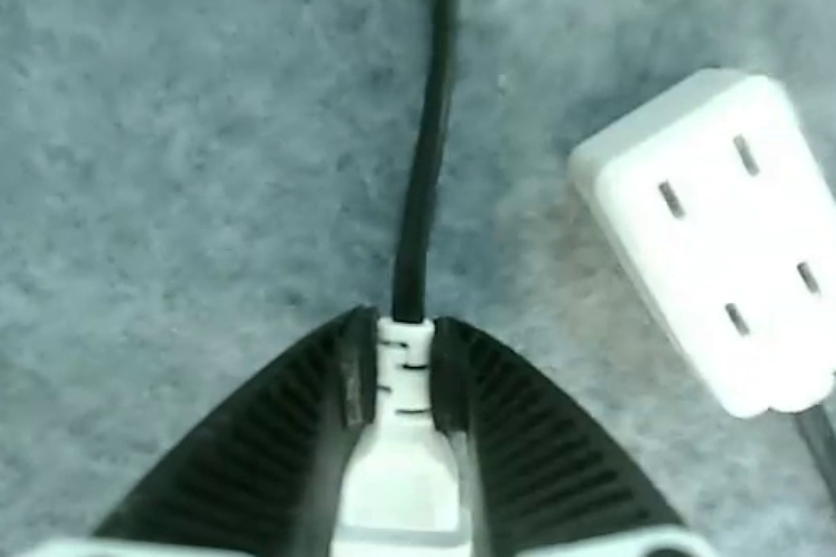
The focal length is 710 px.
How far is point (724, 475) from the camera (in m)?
0.162
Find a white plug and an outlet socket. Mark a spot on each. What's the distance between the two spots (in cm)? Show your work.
White plug: at (398, 472), depth ~ 12.0 cm
Outlet socket: at (722, 242), depth ~ 13.1 cm
Gap across the image ~ 7.0 cm
Depth gap = 13.1 - 12.0 = 1.1 cm
Total distance = sqrt(gap across the image**2 + depth gap**2) = sqrt(7.0**2 + 1.1**2) = 7.1 cm
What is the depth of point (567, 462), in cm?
9.2
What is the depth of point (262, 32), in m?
0.141
